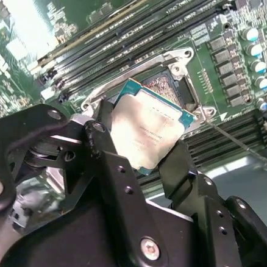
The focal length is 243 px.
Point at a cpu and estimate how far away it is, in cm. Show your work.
Pixel: (149, 125)
Opposite edges: (112, 111), (172, 147)
Apparent span = sqrt((172 - 112)^2 + (147 - 111)^2) = 70 px
Physical span ≈ 4.3 cm
Distance = focal length * physical span / apparent span = 243 * 4.3 / 70 = 14.9 cm
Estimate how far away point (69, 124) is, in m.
0.119
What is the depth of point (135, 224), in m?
0.069
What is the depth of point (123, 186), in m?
0.081
